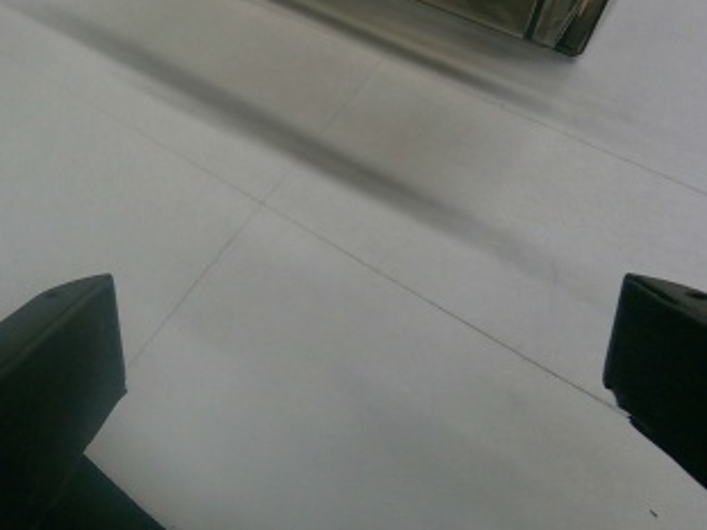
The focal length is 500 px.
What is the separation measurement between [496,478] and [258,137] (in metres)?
0.16

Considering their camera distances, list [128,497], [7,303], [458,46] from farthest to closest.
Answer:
[458,46], [7,303], [128,497]

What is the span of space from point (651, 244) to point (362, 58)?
0.14 metres

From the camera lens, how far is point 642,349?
0.09 m

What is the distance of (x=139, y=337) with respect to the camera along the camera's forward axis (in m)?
0.17

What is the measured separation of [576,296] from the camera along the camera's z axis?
179mm

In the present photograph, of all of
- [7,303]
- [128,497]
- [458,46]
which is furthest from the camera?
[458,46]

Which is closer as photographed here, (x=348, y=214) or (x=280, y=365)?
(x=280, y=365)

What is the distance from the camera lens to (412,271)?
184 millimetres

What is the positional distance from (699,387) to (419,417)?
3.70 inches

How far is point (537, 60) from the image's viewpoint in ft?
0.74

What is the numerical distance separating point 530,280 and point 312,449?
0.10 m

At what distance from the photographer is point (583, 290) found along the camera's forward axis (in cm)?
18.0

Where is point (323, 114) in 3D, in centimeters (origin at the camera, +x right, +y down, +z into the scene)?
(-1.3, -6.6, 21.5)

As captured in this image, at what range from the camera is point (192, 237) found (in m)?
0.19

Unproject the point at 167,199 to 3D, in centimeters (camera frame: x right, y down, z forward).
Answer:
(-7.7, -2.7, 19.9)

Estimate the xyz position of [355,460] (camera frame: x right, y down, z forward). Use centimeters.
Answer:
(0.0, 6.2, 15.8)

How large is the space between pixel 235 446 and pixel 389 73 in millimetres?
168

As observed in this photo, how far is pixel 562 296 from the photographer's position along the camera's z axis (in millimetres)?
179

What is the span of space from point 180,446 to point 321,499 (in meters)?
0.05

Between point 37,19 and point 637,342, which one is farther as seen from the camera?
point 37,19

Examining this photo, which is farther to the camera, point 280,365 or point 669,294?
point 280,365

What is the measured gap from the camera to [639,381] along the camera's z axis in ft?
0.30
